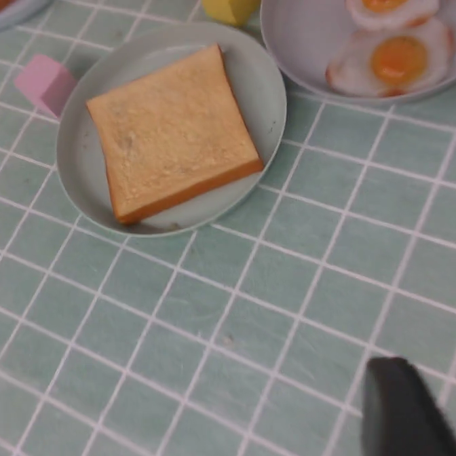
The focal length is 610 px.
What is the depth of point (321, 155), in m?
0.448
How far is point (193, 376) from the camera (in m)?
0.413
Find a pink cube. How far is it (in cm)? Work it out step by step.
Position in the image: (45, 82)
Edge pixels: (26, 66), (66, 99)
Size in the image = √((66 − 26)² + (99 − 66)²) = 52 px
Real size ≈ 4.4 cm
Distance = focal length × real size / size in the image = 610 × 4.4 / 52 = 51.6 cm
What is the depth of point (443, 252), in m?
0.394
